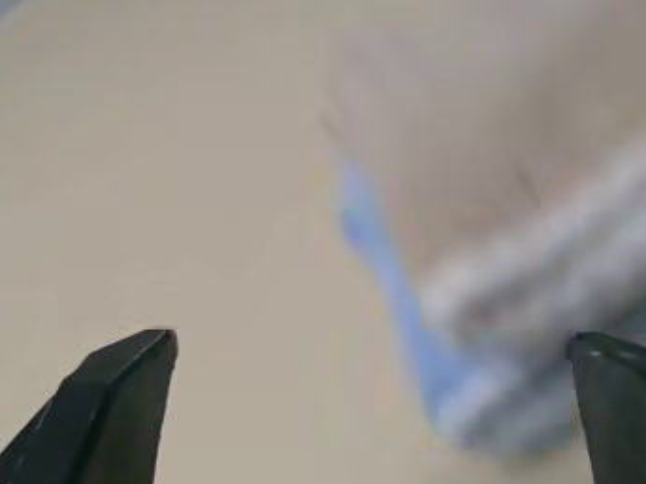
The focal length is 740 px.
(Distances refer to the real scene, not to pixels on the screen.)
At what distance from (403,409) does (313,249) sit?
10.5 centimetres

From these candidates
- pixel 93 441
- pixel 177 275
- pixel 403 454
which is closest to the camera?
pixel 93 441

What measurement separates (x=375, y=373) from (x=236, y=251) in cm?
12.0

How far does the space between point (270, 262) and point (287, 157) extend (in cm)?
8.0

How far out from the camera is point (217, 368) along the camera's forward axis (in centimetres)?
30.6

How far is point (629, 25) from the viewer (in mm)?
277

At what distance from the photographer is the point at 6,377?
37.8 centimetres

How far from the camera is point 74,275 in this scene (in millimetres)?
418

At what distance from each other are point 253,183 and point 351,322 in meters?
0.133

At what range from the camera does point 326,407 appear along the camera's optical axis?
0.265 metres

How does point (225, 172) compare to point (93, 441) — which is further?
point (225, 172)

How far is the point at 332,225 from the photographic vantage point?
1.111 feet

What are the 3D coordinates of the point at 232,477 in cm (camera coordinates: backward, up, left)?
(-26.2, -8.5, 3.2)

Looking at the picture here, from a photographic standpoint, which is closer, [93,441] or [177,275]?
[93,441]

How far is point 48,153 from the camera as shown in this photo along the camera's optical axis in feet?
1.879

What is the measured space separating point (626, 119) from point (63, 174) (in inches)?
15.78

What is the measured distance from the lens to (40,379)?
363 millimetres

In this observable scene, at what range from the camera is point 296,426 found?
0.265 meters

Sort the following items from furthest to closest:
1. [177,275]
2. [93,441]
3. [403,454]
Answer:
[177,275], [403,454], [93,441]

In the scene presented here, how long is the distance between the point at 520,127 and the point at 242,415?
14.7cm

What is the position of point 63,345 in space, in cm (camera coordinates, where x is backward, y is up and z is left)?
(-37.4, -5.4, 13.4)

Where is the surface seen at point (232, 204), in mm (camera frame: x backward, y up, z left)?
(-391, 19, 47)
